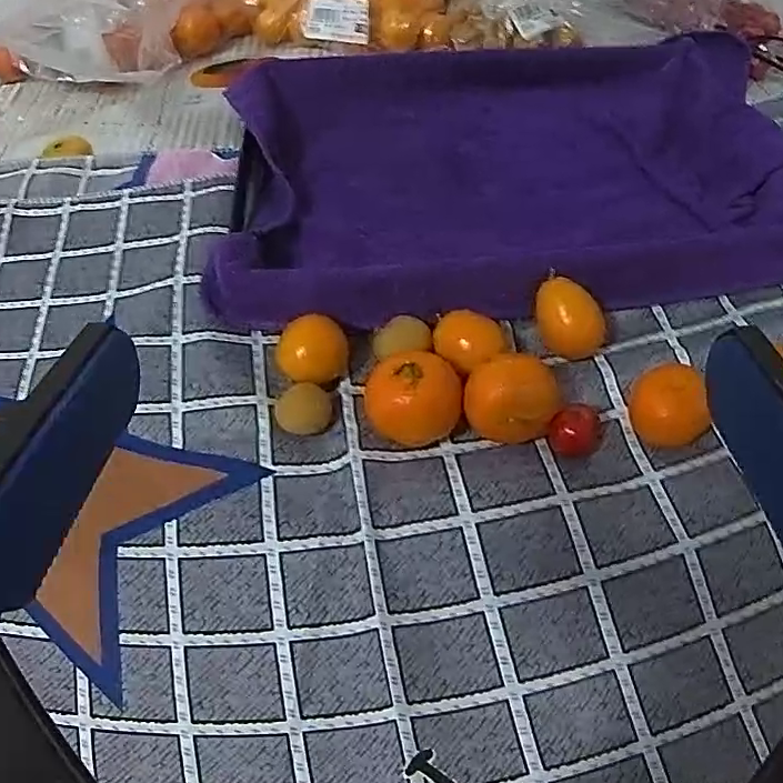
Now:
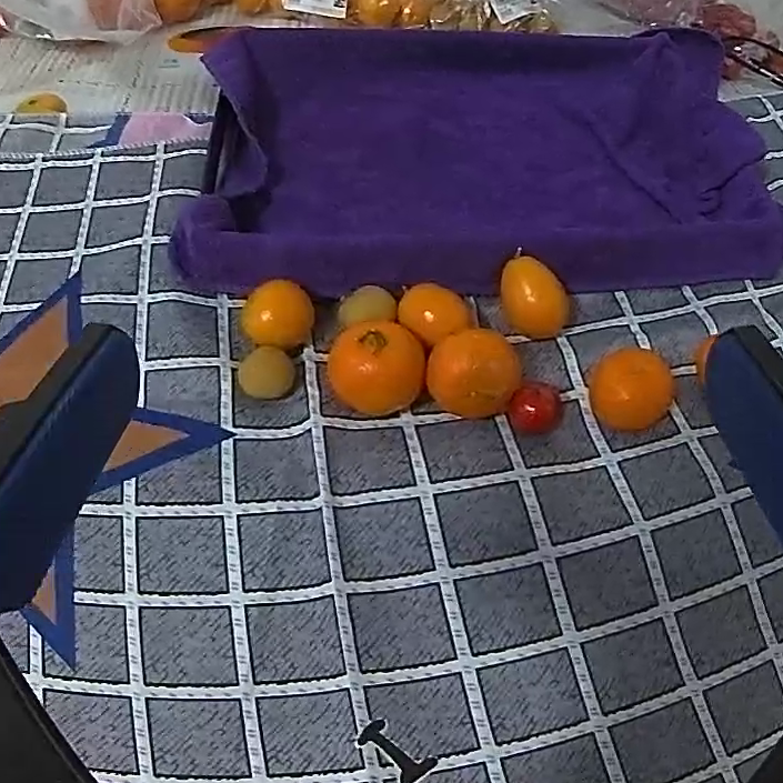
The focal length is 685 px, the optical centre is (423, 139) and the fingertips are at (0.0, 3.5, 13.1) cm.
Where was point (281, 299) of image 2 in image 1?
[315, 333]
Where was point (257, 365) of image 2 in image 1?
[294, 401]
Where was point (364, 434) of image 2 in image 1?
[404, 466]
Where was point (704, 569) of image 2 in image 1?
[751, 584]
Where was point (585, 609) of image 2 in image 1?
[632, 630]
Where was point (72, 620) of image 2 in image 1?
[118, 661]
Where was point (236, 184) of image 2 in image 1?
[264, 219]
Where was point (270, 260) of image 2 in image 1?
[301, 294]
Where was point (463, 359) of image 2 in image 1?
[499, 384]
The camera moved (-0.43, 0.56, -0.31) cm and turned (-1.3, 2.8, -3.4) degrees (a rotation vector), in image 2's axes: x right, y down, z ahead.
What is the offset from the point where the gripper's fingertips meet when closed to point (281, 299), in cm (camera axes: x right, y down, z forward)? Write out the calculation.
Same point in image 1: (315, 333)
Lens distortion: too large to triangulate
Depth by eye: about 30.6 cm
Right of the camera: about -6.6 cm
Down from the camera: about 7.4 cm
Offset = (right, down, depth) - fingertips = (-6.6, 7.4, 30.6) - (0.0, 3.5, 13.1) = (-6.6, 3.9, 17.5) cm
Would closing now pinch that exact spot? no
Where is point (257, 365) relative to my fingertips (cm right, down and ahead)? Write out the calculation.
Same point in image 1: (294, 401)
Lens distortion: significant, but it mostly cancels in the depth
Without the rotation = (294, 401) rotated by (1.3, -2.8, 3.4) degrees = (245, 377)
Disparity in x = 245 - 257 = -12 px
Pixels from centre = 245 - 423 = -178 px
Depth = (focal length * move right - pixels from centre * move ahead) / disparity = (685 * (-0.43) - (-178) * (-0.31)) / (-12) = (-294.55 - 55.18) / (-12) = -349.73 / (-12) = 29.1 cm
Right of the camera: about -7.5 cm
Down from the camera: about 10.2 cm
Offset = (right, down, depth) - fingertips = (-7.5, 10.2, 29.1) - (0.0, 3.5, 13.1) = (-7.5, 6.7, 16.0) cm
Would closing now pinch that exact spot? no
